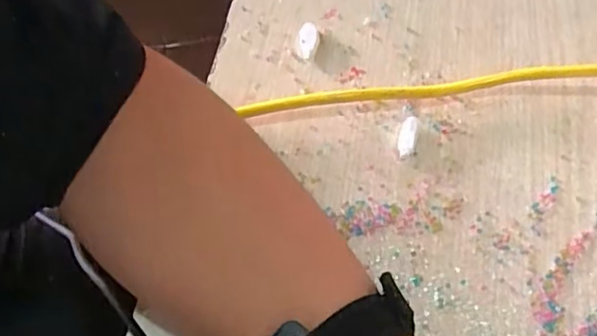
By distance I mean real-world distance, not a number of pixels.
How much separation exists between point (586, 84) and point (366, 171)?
0.495 feet

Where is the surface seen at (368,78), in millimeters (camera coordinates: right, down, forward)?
(43, -56, 377)

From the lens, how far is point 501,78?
14.13 inches

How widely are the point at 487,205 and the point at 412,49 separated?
0.114m

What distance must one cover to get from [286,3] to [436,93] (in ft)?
0.390

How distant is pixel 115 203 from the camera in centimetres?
26.4

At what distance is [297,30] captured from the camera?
1.280ft

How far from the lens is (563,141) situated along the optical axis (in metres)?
0.359

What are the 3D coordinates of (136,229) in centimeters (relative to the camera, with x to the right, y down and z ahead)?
(-7.1, 2.7, 26.7)

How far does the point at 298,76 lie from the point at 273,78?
0.015 m

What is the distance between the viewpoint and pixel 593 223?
0.335 m

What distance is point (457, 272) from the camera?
321 mm

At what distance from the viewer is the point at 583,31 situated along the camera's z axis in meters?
0.397

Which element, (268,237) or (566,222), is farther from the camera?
(566,222)

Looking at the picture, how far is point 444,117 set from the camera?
0.365 meters

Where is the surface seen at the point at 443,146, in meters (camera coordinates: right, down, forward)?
(0.085, -0.013, 0.356)

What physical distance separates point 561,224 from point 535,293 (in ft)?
0.144

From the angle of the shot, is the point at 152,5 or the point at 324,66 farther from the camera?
the point at 152,5

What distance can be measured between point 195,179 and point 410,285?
12.9 centimetres

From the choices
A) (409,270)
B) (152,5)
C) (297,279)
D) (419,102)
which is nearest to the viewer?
(297,279)

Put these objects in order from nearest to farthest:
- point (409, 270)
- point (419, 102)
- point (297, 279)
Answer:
point (297, 279) → point (409, 270) → point (419, 102)

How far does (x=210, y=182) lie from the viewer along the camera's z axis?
10.43 inches

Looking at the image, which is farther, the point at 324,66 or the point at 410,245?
the point at 324,66
